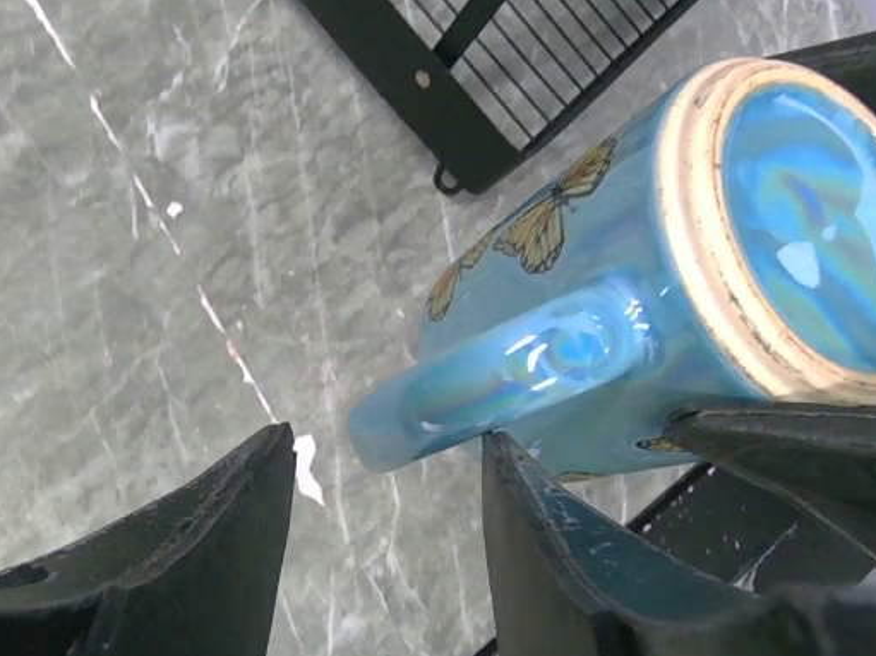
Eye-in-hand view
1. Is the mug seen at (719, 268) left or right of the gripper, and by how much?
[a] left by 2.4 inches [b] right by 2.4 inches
[b] right by 2.4 inches
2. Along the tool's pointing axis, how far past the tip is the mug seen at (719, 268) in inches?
0.7 inches
